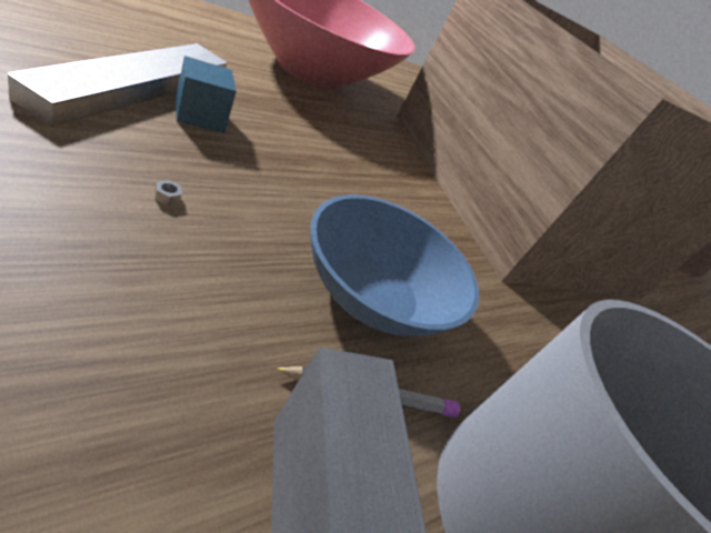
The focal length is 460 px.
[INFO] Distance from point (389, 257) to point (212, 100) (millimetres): 158
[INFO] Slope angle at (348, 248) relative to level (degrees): 36
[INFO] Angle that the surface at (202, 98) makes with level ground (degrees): 90
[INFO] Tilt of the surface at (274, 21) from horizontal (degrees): 55
